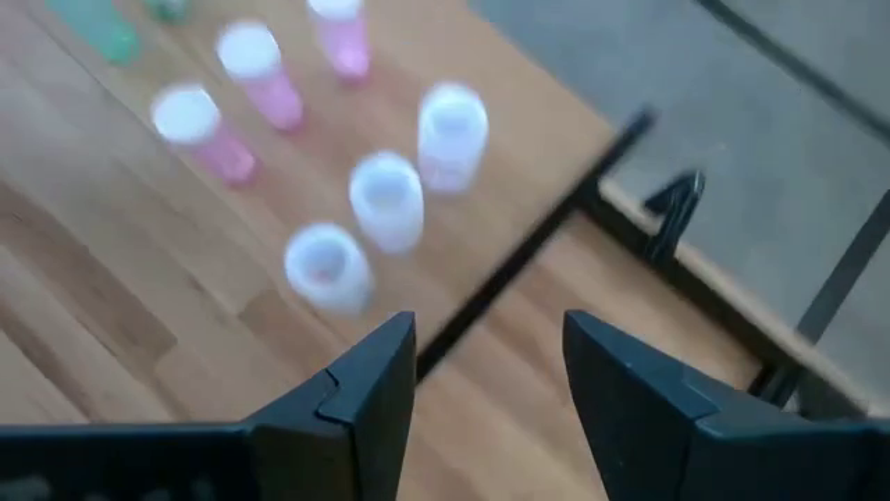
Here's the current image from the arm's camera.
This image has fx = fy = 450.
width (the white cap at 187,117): 2.9 centimetres
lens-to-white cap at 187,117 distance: 19.8 centimetres
